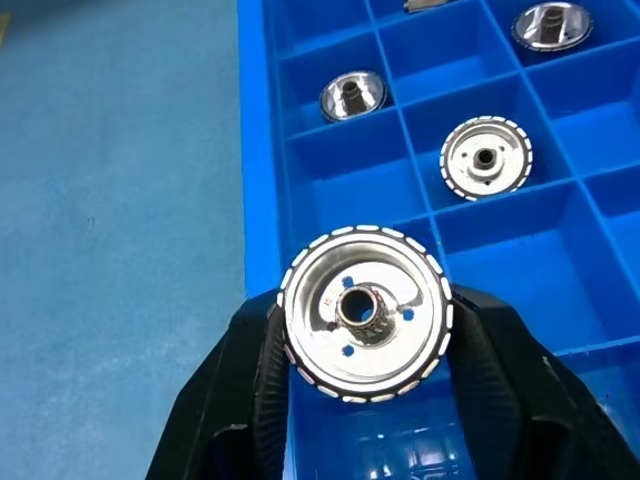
Which is at a greater distance from the camera, point (190,206) or point (468,8)?
Point (190,206).
Which is at a greater distance from the camera, point (306,158) or point (130,31)?
Point (130,31).
Which is at a greater distance from the camera, point (79,109) or point (95,15)?
Point (95,15).
